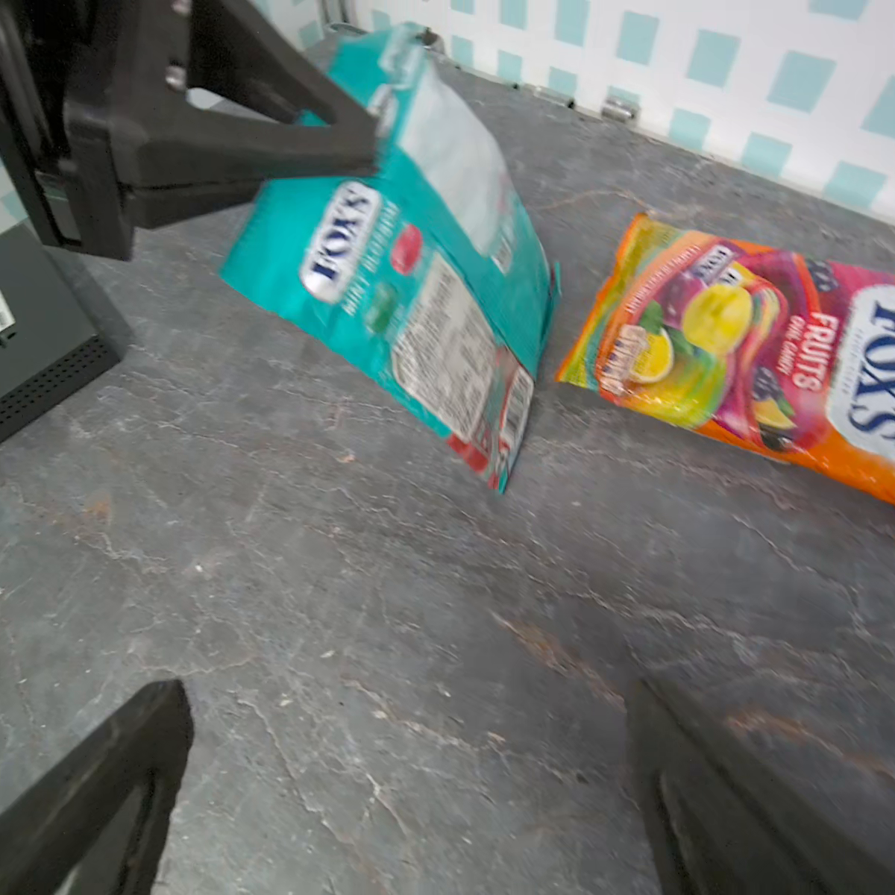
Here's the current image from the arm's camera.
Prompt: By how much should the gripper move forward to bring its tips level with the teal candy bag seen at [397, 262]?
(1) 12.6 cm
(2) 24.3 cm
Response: (1)

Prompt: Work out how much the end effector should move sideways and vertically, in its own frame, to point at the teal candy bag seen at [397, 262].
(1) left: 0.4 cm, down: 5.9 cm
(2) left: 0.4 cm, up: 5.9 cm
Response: (2)

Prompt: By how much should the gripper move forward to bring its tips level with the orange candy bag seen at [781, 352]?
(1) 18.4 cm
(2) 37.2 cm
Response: (1)

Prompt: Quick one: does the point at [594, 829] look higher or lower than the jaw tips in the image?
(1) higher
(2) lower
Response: (2)

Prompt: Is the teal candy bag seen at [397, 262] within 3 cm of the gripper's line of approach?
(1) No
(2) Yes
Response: (1)

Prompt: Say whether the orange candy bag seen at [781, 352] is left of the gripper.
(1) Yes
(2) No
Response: (2)

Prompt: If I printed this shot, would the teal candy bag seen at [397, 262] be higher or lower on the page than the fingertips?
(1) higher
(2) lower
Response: (1)

